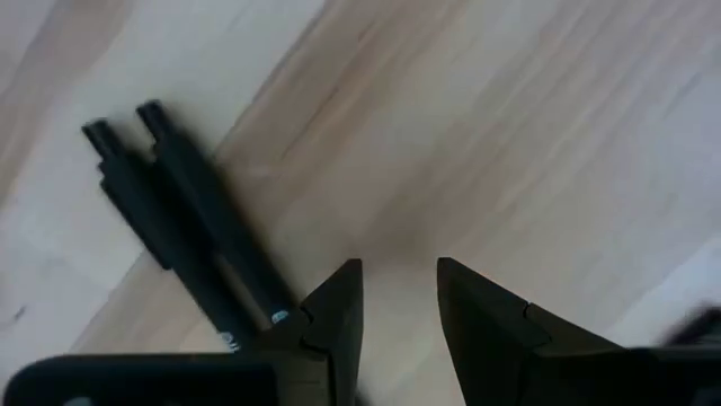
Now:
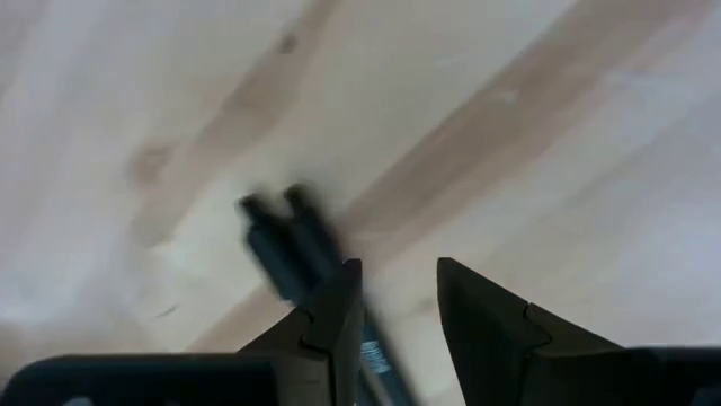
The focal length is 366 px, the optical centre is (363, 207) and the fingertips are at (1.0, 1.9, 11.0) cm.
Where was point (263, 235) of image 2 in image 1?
[128, 179]
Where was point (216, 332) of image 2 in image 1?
[93, 337]
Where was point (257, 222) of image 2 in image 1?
[110, 158]
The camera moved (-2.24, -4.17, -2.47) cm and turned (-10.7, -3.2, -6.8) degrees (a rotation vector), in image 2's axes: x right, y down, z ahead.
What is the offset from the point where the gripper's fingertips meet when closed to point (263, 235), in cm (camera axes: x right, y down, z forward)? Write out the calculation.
In image 1: (128, 179)
Lens distortion: small
Without the rotation = (128, 179) rotated by (10.7, 3.2, 6.8) degrees = (156, 84)
Disparity in y = 84 − 235 = -151 px
Pixels from centre = 84 − 207 = -123 px
Depth = (focal length × move down − pixels from centre × move ahead) ÷ disparity = (366 × (-4.17) − (-123) × (-2.47)) ÷ (-151) = (-1526.22 − 303.81) ÷ (-151) = -1830.03 ÷ (-151) = 12.1 cm
Right of the camera = (x − centre x) × depth ÷ focal length = (263 − 363) × 12.1 ÷ 366 = -3.3 cm
Down from the camera = (y − centre y) × depth ÷ focal length = (235 − 207) × 12.1 ÷ 366 = 0.9 cm
Offset = (right, down, depth) − fingertips = (-3.3, 0.9, 12.1) − (1.0, 1.9, 11.0) = (-4.3, -1.0, 1.1) cm
Is that point where the fingertips would close? maybe
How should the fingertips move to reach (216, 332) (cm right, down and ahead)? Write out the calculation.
In image 1: (93, 337)
Lens distortion: small
Without the rotation = (93, 337) rotated by (10.7, 3.2, 6.8) degrees = (124, 232)
Disparity in y = 232 − 332 = -100 px
Pixels from centre = 232 − 207 = 25 px
Depth = (focal length × move down − pixels from centre × move ahead) ÷ disparity = (366 × (-4.17) − 25 × (-2.47)) ÷ (-100) = (-1526.22 − (-61.75)) ÷ (-100) = -1464.47 ÷ (-100) = 14.6 cm
Right of the camera = (x − centre x) × depth ÷ focal length = (216 − 363) × 14.6 ÷ 366 = -5.9 cm
Down from the camera = (y − centre y) × depth ÷ focal length = (332 − 207) × 14.6 ÷ 366 = 5.0 cm
Offset = (right, down, depth) − fingertips = (-5.9, 5.0, 14.6) − (1.0, 1.9, 11.0) = (-6.9, 3.1, 3.6) cm
Is that point where the fingertips would close? no
